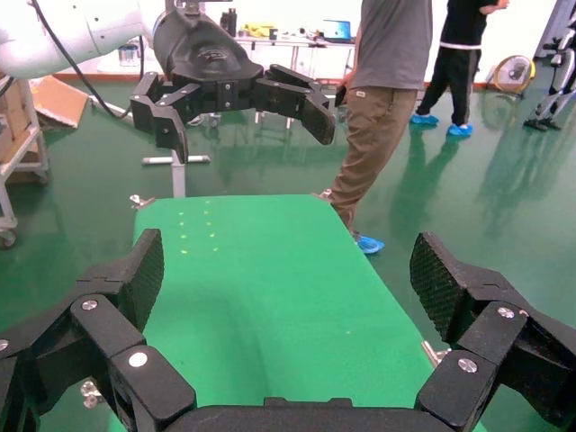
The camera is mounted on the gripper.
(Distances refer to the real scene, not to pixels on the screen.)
- Distance (pixel column 521, row 374, pixel column 496, row 48): 499 cm
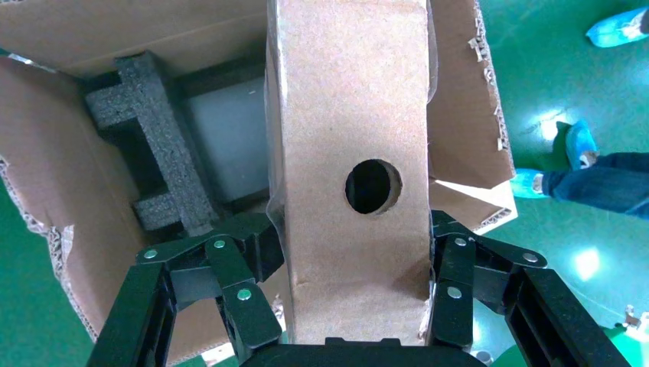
- Distance (pixel column 172, row 50, pixel column 133, row 83): 6 cm
